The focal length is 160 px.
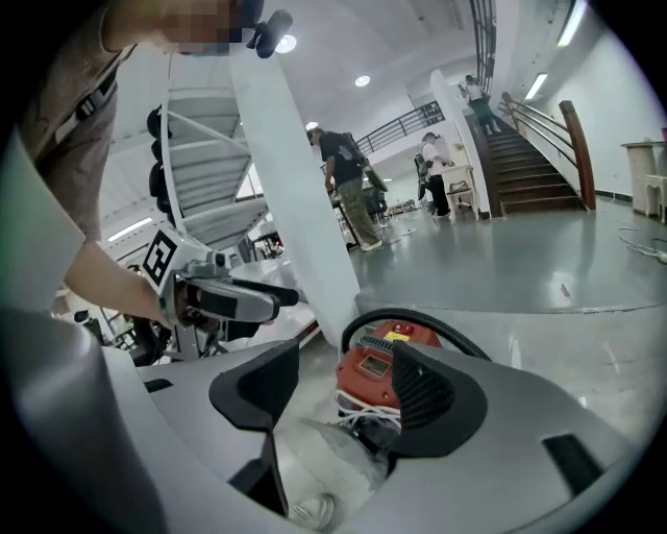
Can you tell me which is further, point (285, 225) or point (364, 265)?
point (364, 265)

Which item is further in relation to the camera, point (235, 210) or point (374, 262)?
point (374, 262)

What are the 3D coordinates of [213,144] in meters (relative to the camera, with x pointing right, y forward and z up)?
(-0.673, 0.572, 0.643)

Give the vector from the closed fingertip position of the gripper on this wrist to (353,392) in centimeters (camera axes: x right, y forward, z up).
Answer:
(3.3, 14.2, -18.7)

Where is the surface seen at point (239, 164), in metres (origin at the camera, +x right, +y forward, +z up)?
(-0.733, 0.911, 0.737)

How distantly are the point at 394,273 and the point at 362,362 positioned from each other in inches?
31.92

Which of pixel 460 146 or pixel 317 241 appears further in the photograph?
pixel 460 146

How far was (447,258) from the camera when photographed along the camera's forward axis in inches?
38.00

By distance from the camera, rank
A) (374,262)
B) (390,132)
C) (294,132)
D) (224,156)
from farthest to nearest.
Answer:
(390,132) → (374,262) → (224,156) → (294,132)

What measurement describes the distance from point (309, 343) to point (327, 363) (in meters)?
0.242

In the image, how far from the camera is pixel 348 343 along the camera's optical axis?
0.610m

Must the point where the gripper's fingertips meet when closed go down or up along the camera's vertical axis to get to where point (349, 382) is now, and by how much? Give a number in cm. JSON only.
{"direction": "down", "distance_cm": 18.1}

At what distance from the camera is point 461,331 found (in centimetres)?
52.2

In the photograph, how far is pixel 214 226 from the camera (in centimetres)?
88.7

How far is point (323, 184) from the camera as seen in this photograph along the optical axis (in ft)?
2.471

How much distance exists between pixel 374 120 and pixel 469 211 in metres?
5.407

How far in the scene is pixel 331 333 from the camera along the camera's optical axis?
34.37 inches

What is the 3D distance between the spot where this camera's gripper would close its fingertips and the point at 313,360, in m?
0.937

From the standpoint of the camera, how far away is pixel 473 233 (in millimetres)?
1212

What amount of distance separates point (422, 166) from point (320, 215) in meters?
2.553

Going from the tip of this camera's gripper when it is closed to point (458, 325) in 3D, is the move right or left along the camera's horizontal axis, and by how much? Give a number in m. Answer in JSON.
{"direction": "right", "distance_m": 0.485}

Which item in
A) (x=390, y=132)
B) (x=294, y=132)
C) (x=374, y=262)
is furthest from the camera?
(x=390, y=132)

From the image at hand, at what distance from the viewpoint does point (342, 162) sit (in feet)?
4.780

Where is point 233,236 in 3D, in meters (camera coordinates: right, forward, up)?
(-1.152, 1.506, 0.319)

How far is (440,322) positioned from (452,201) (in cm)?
212.9

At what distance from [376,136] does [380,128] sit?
1.075ft

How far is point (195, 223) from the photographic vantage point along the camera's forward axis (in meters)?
0.593
